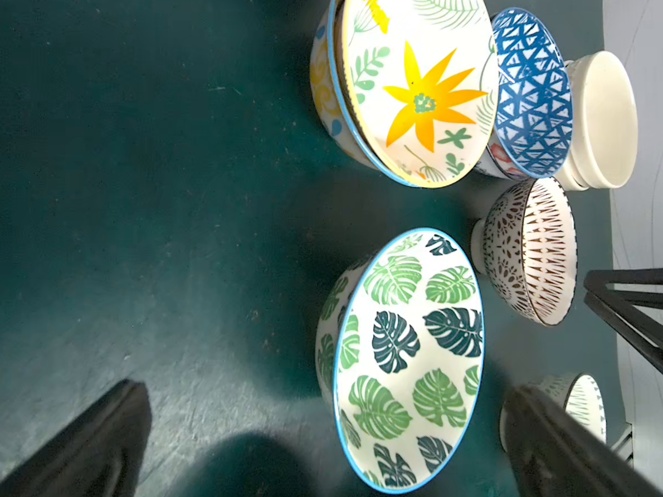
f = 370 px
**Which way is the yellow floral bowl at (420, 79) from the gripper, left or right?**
Right.

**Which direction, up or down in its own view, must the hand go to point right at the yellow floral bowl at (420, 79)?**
Up.

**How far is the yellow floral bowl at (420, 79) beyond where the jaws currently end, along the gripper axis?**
~18.1 centimetres.

